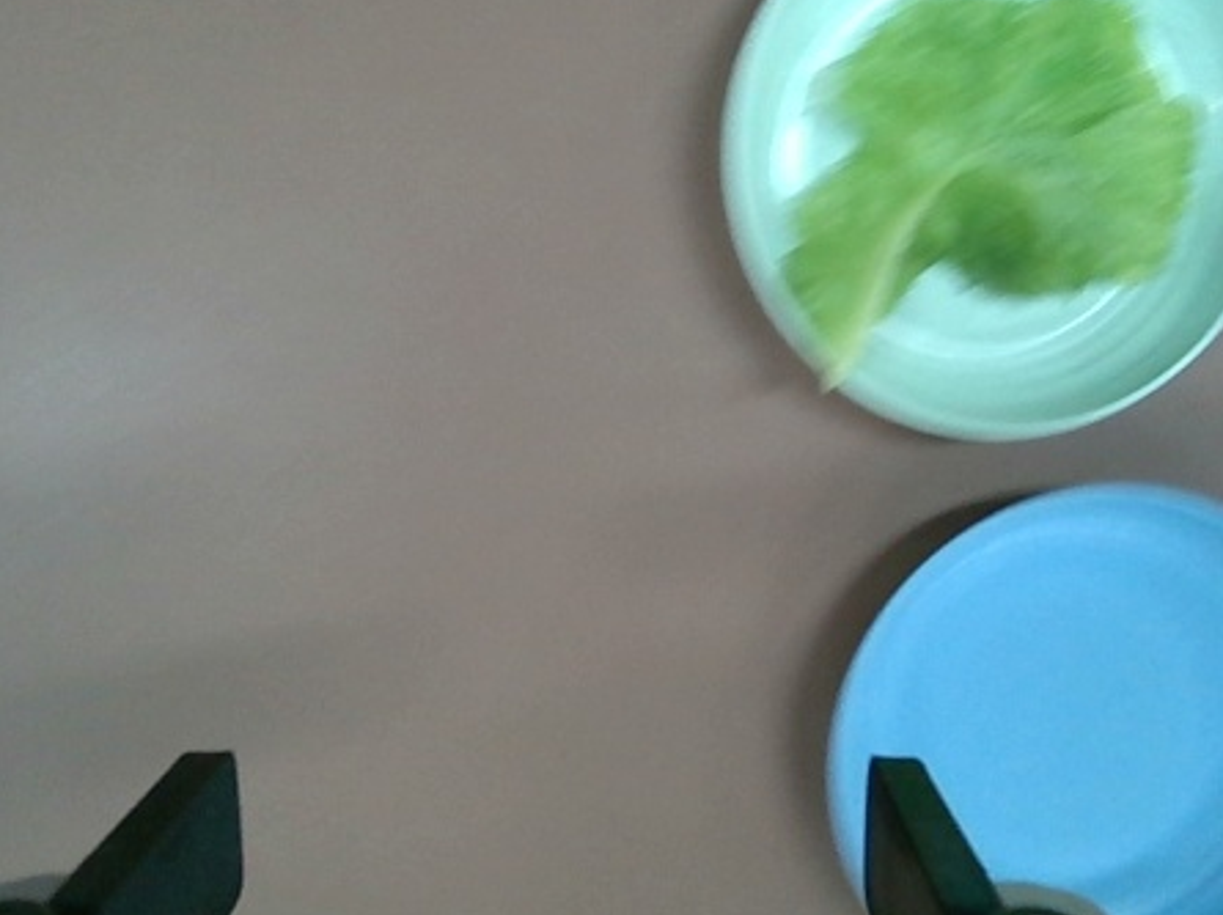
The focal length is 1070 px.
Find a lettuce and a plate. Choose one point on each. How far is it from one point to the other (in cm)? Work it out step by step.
Lettuce: pixel (1023, 155), depth ≈ 37.4 cm
Plate: pixel (1114, 669), depth ≈ 40.2 cm
Difference in the image plane ≈ 19.3 cm
Depth difference = 40.2 - 37.4 = 2.8 cm
Total distance = √(difference in the image plane² + depth difference²) = √(19.3² + 2.8²) = 19.5 cm
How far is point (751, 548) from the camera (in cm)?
39.9
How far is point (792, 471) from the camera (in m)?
0.40
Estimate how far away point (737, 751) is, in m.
0.41
